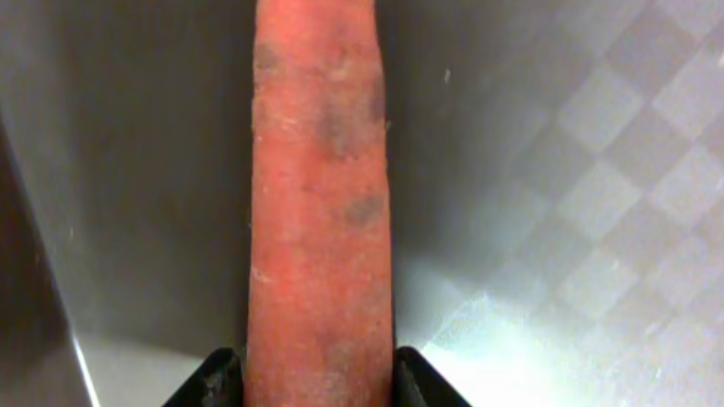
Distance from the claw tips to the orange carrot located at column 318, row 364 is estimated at 1.8 cm.
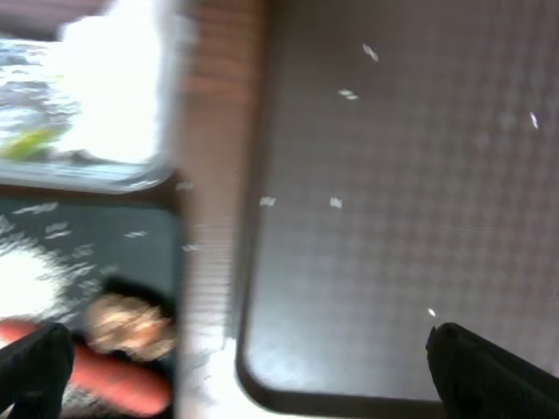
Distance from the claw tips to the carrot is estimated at 21.8 cm.
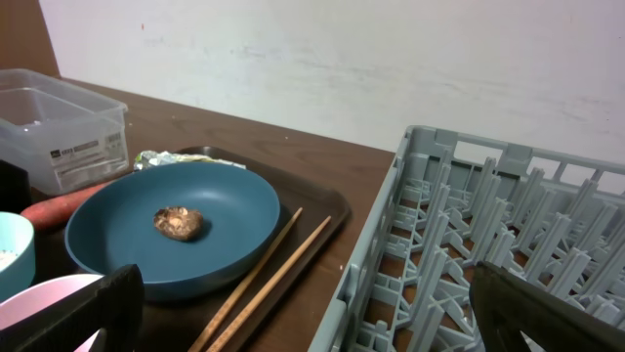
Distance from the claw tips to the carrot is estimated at 37.7 cm.
